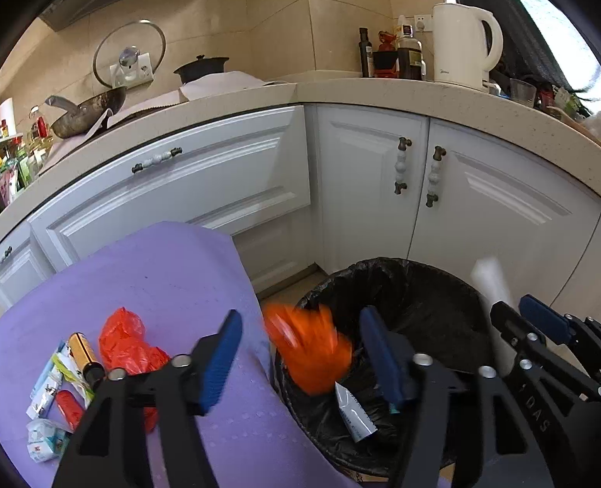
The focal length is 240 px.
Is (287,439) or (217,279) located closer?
(287,439)

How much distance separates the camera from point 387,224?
1.772 ft

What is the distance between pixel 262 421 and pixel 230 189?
1.790 ft

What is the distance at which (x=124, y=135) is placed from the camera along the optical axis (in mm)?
378

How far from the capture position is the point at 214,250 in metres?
0.291

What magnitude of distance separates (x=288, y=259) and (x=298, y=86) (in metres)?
0.596

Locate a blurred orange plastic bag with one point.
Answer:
(309, 350)

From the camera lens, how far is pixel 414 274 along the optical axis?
30.2 centimetres

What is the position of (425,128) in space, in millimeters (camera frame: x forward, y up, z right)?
(345, 210, 223)

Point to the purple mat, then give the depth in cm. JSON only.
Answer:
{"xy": [174, 280], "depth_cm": 21.6}

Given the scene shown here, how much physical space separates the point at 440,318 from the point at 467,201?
8.32 inches

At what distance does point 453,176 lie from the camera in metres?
0.343

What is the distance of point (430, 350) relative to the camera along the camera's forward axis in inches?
11.11

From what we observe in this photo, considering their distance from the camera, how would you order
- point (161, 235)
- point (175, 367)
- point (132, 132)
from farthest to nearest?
point (132, 132), point (161, 235), point (175, 367)

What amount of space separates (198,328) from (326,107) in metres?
0.571

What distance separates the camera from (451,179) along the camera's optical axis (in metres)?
0.349

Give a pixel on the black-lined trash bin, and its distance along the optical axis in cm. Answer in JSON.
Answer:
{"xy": [414, 289], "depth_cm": 30.5}

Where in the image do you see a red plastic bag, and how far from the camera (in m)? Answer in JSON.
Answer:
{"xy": [124, 342], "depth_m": 0.115}

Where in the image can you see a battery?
(85, 354)

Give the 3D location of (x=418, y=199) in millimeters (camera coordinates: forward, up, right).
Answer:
(434, 92, 238)

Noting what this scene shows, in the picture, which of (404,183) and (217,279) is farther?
(404,183)

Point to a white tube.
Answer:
(353, 414)

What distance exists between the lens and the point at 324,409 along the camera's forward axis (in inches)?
9.19
